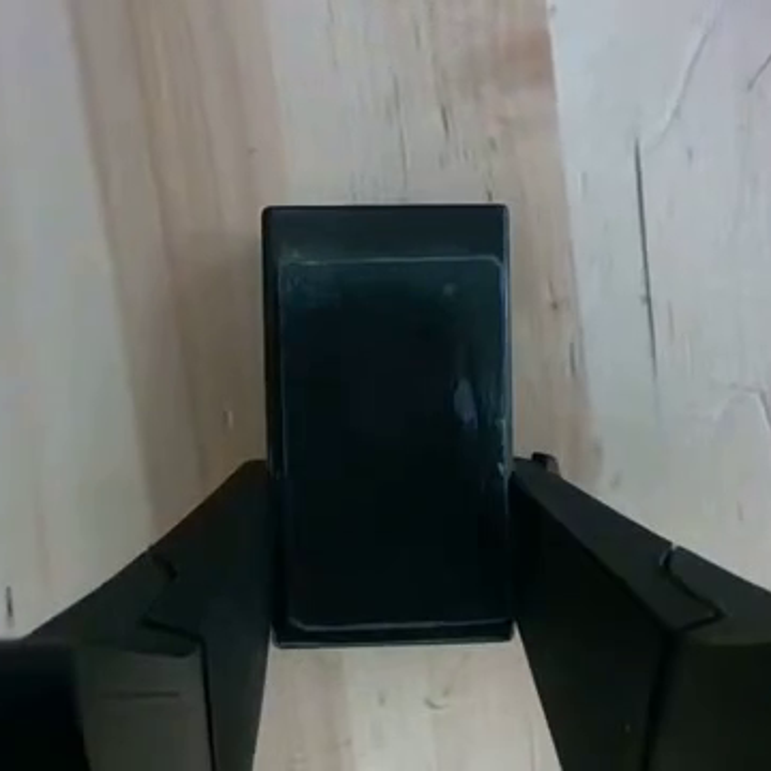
Hey, how wide's the black box at x=386, y=418? 3.3 centimeters
How far off is the black box at x=386, y=418 from whoever took this picture? 9.4 centimeters
what length is the black box at x=386, y=418 5.9 centimeters
